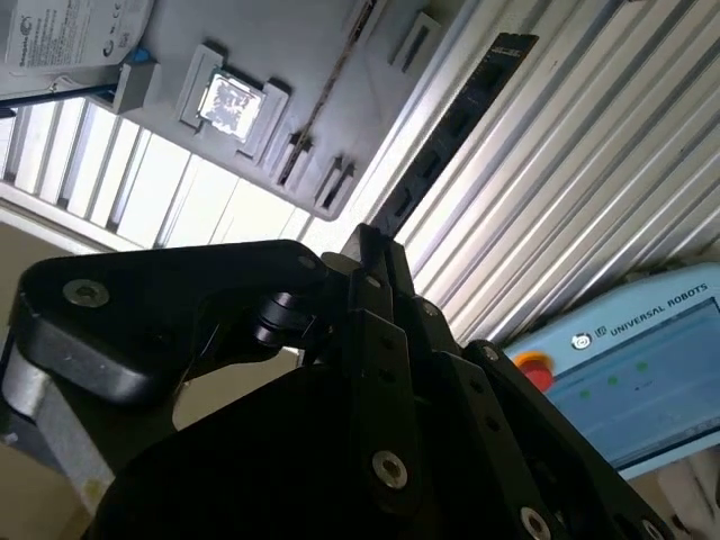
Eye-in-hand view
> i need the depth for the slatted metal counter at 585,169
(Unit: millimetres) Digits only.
340
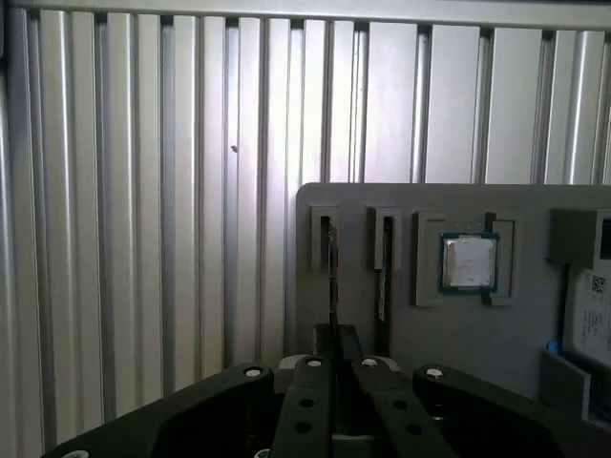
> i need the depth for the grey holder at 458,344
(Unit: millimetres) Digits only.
243
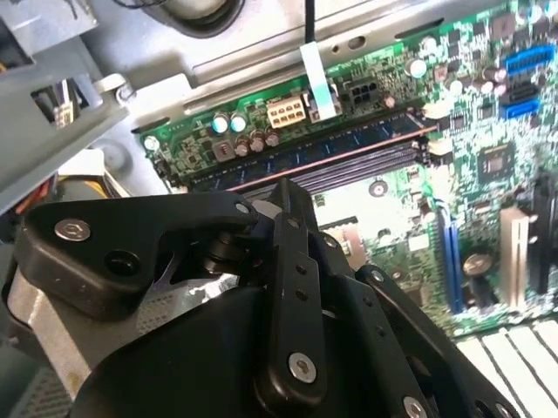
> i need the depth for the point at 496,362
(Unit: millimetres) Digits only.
266
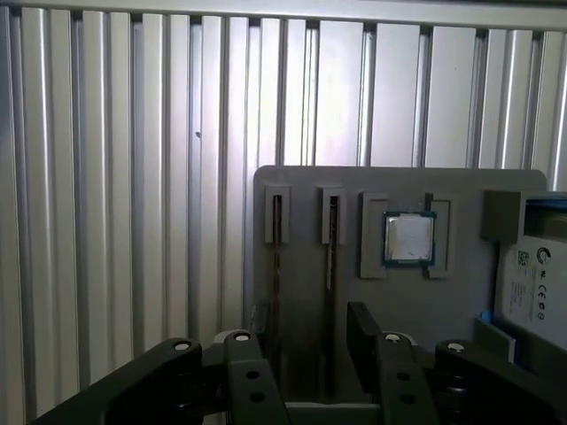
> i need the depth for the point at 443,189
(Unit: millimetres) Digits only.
242
